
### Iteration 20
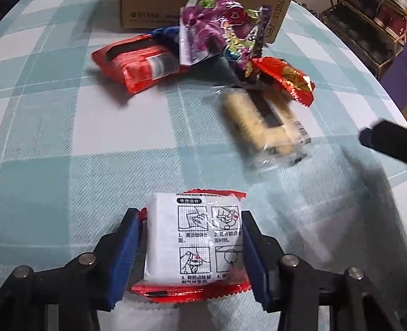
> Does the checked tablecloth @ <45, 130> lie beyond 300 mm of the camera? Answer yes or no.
no

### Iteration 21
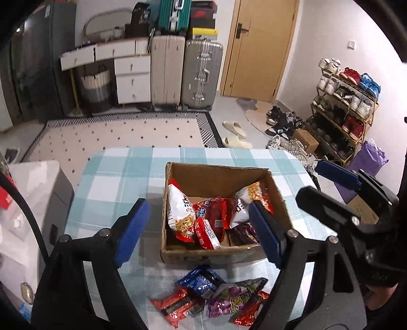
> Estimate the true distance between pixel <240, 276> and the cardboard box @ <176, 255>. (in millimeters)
around 157 mm
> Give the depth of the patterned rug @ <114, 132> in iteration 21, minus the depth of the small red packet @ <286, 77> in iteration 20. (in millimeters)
1025 mm
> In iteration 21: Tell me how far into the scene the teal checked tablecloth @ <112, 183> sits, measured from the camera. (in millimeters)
around 332 mm
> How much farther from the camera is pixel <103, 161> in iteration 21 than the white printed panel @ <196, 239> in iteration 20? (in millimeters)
271 mm
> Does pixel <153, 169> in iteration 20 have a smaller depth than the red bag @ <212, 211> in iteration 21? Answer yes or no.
yes
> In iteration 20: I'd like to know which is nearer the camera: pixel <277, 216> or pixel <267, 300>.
pixel <267, 300>
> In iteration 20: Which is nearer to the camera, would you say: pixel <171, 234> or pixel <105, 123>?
pixel <171, 234>
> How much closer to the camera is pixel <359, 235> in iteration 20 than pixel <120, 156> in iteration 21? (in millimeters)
242 mm
